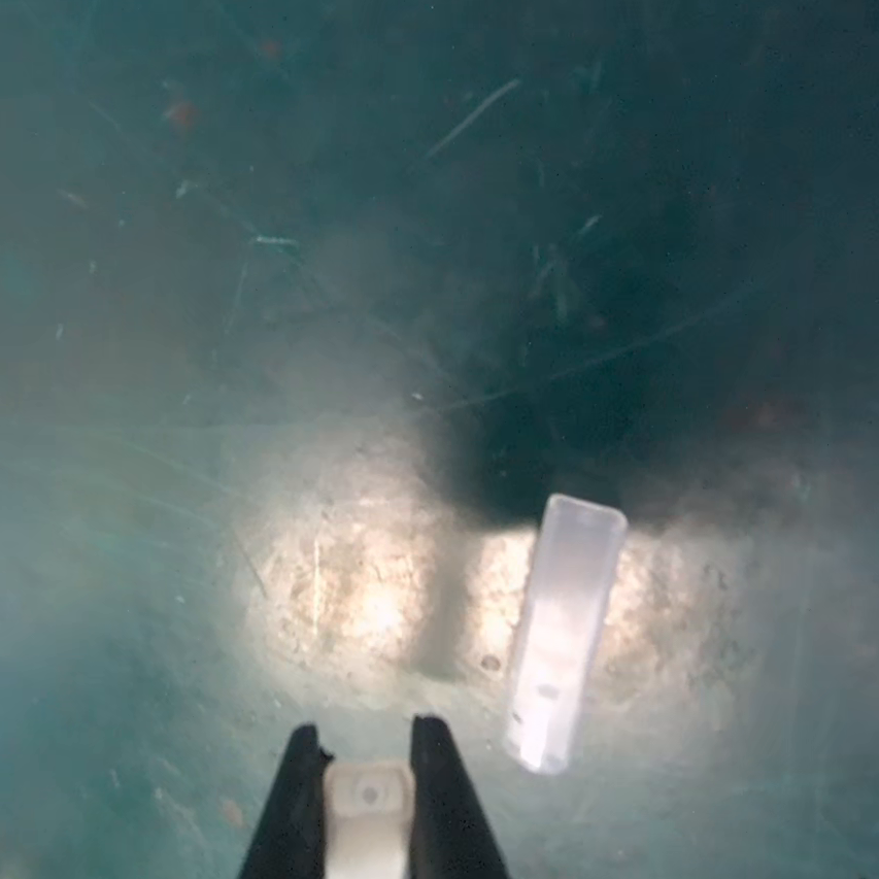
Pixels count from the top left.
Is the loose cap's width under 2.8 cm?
Yes.

